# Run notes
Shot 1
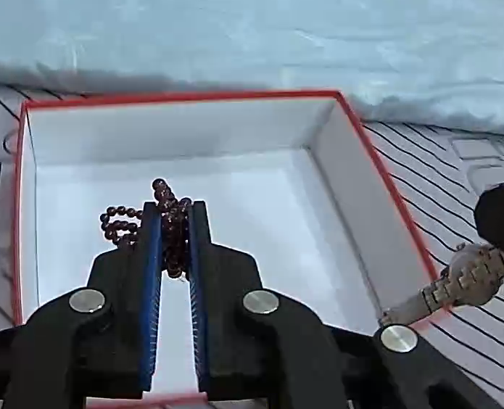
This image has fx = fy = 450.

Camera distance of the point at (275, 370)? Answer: ~75mm
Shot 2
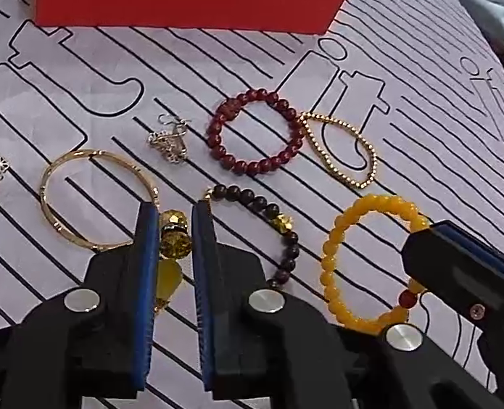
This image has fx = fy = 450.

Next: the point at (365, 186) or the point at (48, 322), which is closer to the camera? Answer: the point at (48, 322)
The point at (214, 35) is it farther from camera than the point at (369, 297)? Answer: yes
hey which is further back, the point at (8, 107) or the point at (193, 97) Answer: the point at (193, 97)
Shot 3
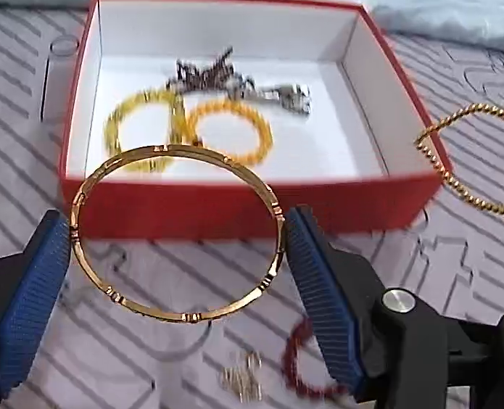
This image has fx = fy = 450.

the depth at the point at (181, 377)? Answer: ~230mm
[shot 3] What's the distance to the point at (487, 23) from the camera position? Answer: ~462mm
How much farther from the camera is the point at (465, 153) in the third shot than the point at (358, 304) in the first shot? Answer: 56mm
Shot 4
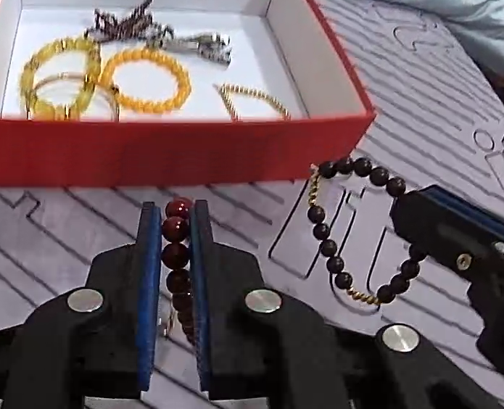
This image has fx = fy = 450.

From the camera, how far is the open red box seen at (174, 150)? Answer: ~235mm
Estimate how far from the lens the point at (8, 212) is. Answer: ~228mm
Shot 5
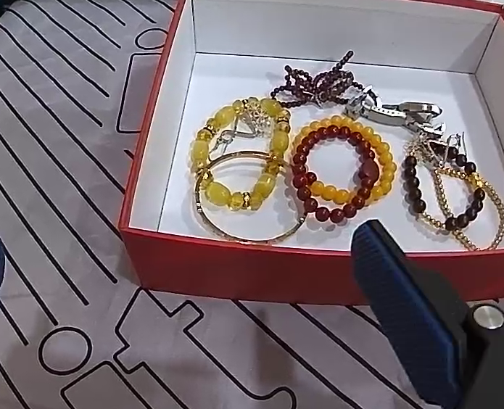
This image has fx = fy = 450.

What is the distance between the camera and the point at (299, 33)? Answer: ~290mm
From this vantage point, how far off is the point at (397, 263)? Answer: ~101mm
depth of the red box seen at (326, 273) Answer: ~181mm
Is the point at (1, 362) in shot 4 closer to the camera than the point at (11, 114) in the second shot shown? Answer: yes
